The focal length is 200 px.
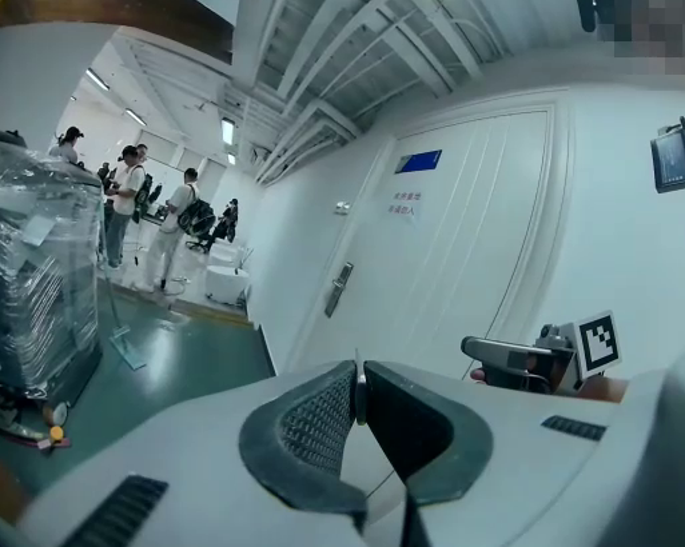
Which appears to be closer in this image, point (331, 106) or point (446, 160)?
point (446, 160)

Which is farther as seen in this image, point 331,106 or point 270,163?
point 270,163

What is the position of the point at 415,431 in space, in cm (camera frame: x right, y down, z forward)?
(2.8, 6.4, 6.6)

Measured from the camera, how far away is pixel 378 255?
993mm

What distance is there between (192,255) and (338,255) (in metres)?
4.64

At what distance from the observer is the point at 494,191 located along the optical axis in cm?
57.3

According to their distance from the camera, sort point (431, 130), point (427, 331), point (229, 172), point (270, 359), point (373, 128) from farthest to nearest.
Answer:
point (229, 172), point (270, 359), point (373, 128), point (431, 130), point (427, 331)

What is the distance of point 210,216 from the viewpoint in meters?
2.42

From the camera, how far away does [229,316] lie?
2518mm

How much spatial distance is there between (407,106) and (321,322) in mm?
1655

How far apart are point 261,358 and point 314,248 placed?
119.3cm

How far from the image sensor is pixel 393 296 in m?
0.84

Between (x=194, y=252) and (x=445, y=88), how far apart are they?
5608 mm

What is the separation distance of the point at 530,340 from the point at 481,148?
0.76m

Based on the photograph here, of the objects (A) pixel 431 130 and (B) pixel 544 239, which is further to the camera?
(A) pixel 431 130

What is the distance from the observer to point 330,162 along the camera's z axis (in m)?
2.03

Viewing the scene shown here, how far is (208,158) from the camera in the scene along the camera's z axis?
4.12 metres

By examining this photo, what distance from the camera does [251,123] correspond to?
2.74 metres

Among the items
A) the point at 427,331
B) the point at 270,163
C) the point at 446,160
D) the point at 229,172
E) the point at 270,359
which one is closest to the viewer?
the point at 427,331

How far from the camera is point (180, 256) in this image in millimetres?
3768

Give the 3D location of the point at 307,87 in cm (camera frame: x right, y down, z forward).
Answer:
(-38.5, -187.4, 157.6)

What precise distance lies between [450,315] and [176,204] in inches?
119.34

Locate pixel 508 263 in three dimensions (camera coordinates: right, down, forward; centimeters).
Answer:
(49.7, -2.6, 49.6)
